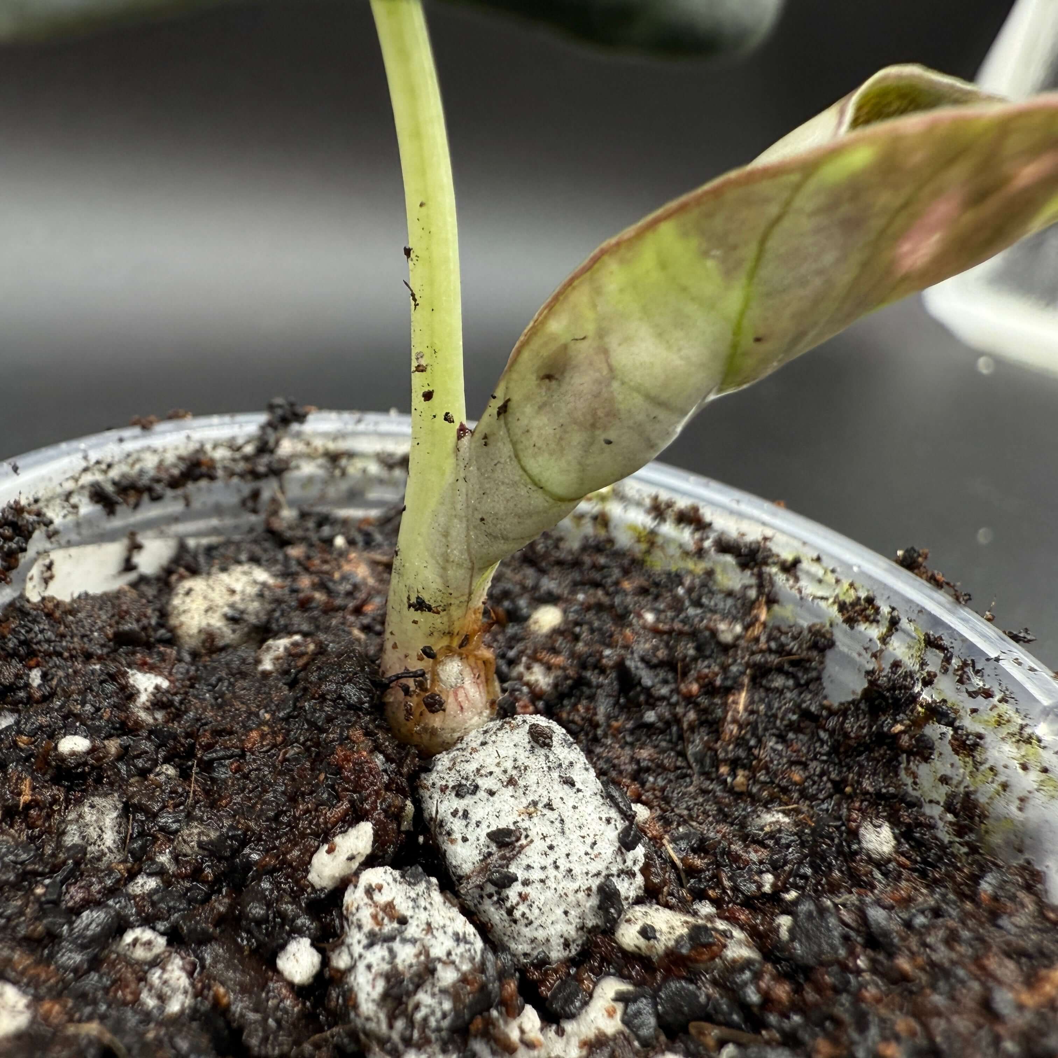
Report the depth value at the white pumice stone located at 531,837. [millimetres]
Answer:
69 millimetres
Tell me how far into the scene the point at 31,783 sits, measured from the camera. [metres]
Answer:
0.073 metres
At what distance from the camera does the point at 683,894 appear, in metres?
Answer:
0.071 metres
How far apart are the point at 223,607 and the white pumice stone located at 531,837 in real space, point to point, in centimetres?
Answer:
3.3 centimetres
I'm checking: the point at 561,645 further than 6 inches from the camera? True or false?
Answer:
False
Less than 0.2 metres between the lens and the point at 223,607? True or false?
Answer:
True
